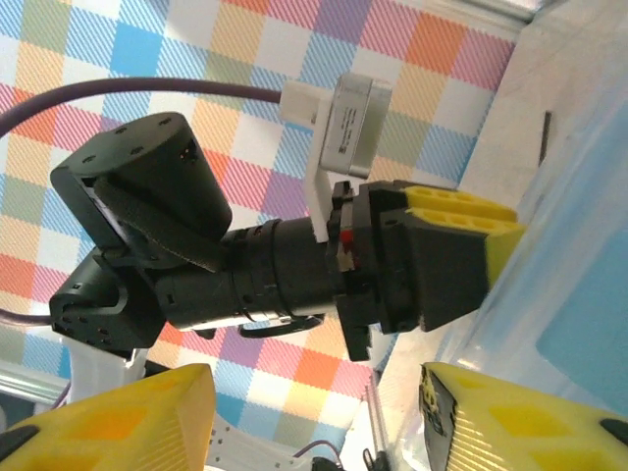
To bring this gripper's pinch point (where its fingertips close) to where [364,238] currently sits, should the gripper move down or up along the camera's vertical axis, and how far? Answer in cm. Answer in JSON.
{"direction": "up", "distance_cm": 3.4}

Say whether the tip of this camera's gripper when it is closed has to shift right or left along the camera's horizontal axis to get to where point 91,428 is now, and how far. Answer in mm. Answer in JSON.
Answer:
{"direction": "left", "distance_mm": 40}

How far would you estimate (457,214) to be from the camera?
0.213 meters

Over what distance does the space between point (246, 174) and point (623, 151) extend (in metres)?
0.646

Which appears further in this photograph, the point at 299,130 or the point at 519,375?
the point at 299,130

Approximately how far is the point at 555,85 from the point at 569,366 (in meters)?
0.437

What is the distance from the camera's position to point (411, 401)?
23.49 inches

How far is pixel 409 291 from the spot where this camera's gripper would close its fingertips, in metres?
0.107

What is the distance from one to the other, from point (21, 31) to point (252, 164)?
494 millimetres

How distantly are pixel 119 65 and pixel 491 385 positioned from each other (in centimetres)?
83.6

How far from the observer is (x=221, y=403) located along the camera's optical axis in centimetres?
88.5

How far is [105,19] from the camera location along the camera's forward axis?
2.312 ft

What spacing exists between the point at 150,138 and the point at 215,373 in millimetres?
783

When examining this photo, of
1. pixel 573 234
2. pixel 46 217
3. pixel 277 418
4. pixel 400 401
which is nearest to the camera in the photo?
pixel 573 234

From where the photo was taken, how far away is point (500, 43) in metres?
0.682

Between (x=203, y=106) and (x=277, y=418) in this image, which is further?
(x=277, y=418)

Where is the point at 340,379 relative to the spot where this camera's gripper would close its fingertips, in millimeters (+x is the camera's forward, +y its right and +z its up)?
(765, 67, -283)

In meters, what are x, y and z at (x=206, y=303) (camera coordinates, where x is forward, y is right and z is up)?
(0.216, -0.058, -0.037)

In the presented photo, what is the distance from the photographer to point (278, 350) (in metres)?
0.847

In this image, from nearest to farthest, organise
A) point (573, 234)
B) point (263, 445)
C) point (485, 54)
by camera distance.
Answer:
1. point (573, 234)
2. point (263, 445)
3. point (485, 54)

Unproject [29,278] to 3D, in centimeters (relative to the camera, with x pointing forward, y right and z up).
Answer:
(83.7, -61.3, -9.1)

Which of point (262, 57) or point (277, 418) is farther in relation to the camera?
point (277, 418)

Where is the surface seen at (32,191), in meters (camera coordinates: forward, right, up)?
(0.788, -0.571, 0.093)

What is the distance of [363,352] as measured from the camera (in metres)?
0.201

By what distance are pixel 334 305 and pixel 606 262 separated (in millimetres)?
124

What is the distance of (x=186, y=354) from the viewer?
0.858 metres

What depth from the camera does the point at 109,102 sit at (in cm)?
73.1
